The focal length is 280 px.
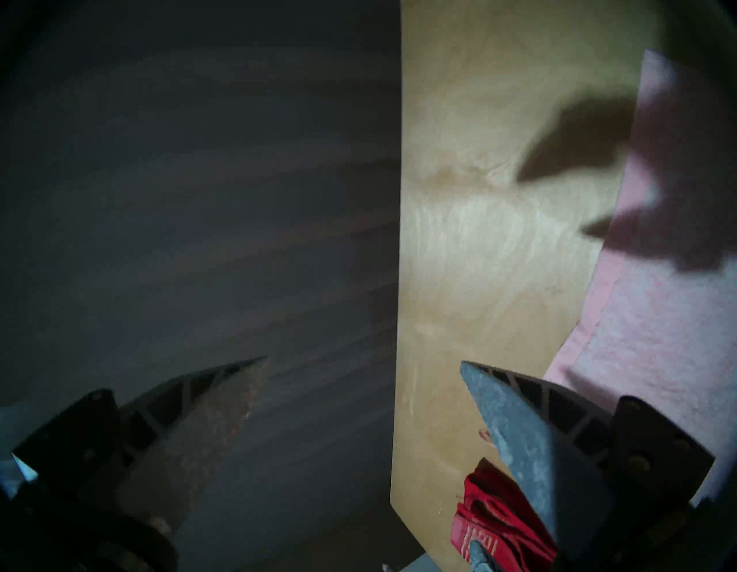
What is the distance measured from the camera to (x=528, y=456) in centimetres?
6.3

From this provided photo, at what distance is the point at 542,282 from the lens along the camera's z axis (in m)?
0.210

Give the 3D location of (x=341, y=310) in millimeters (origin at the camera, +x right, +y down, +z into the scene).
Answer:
(-33, 38, 404)

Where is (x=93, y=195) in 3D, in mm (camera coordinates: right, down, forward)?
(-258, -84, 219)

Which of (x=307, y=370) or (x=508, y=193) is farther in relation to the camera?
(x=307, y=370)

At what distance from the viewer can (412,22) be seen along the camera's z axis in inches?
9.11

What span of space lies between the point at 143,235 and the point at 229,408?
26.1 cm

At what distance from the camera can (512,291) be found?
0.782ft

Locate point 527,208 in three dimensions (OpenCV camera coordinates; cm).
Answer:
(12.5, -5.7, 20.4)

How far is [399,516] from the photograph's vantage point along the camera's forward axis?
2.375ft

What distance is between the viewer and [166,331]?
0.981ft

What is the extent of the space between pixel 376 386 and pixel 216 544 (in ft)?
1.672

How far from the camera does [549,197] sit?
0.187 metres

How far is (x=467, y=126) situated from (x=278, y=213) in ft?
0.694

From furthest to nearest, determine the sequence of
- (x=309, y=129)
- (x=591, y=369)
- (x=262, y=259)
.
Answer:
(x=262, y=259), (x=309, y=129), (x=591, y=369)

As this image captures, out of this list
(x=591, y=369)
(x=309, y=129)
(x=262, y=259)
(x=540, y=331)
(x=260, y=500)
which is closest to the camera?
(x=591, y=369)

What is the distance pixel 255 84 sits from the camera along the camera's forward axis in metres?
0.251

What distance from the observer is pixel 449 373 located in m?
0.349

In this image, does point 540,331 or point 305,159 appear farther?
point 305,159

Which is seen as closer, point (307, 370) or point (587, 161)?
point (587, 161)

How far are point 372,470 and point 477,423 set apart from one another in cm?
39.5

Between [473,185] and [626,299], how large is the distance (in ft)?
0.492

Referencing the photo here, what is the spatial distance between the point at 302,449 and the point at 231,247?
37.8 centimetres
